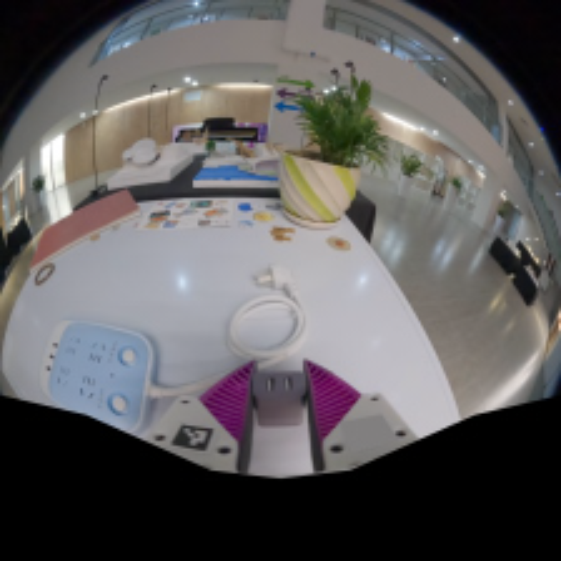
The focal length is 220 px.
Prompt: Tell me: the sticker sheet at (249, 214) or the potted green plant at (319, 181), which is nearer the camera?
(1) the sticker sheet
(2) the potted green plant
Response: 2

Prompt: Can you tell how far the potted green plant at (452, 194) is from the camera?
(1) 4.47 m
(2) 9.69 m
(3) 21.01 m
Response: 1

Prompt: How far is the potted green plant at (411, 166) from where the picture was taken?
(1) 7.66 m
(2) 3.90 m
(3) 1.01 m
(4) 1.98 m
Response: 2

